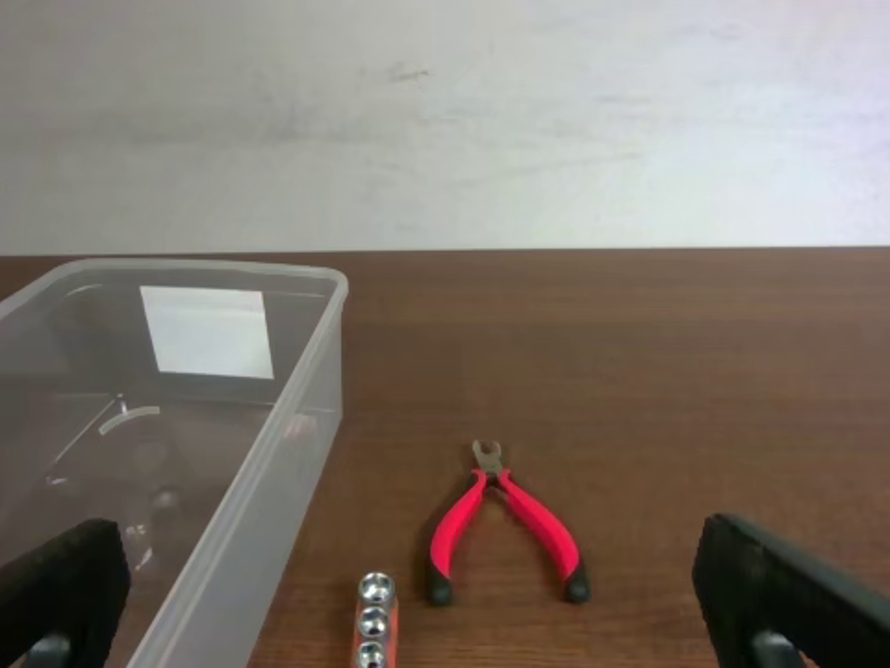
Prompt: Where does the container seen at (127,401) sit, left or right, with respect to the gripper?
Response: That's left.

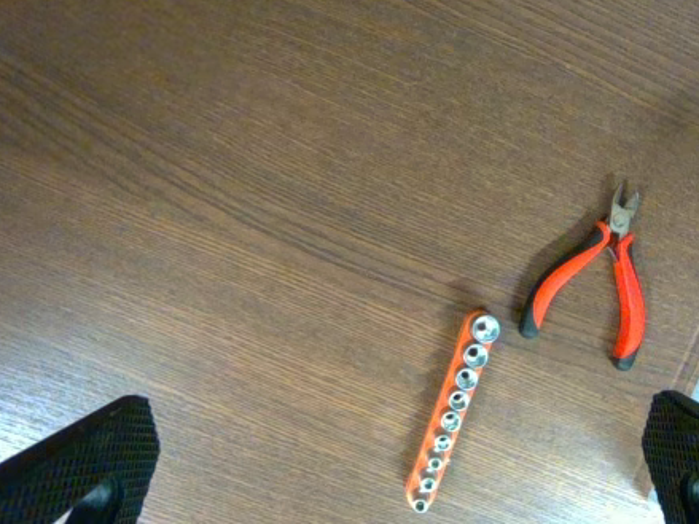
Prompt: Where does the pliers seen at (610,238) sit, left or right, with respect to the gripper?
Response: That's right.

